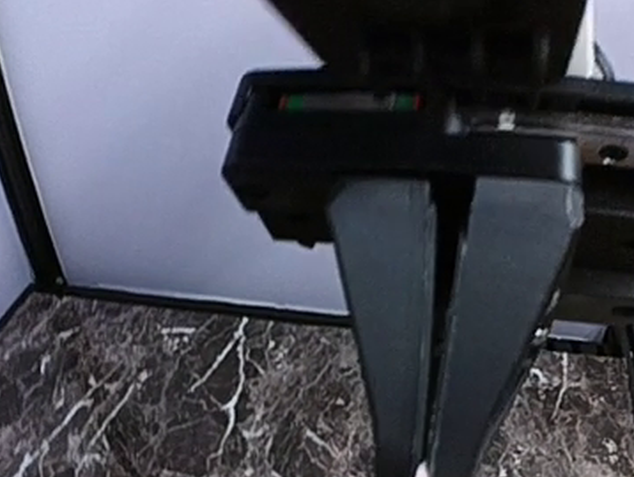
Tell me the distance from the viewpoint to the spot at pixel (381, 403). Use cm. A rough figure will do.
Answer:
10 cm
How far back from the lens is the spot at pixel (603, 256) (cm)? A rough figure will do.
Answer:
13 cm
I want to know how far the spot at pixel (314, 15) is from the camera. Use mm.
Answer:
72 mm
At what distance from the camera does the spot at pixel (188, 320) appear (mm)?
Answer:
658 mm
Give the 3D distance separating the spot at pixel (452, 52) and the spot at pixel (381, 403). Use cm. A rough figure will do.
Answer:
6 cm
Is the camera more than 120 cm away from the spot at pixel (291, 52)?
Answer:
no
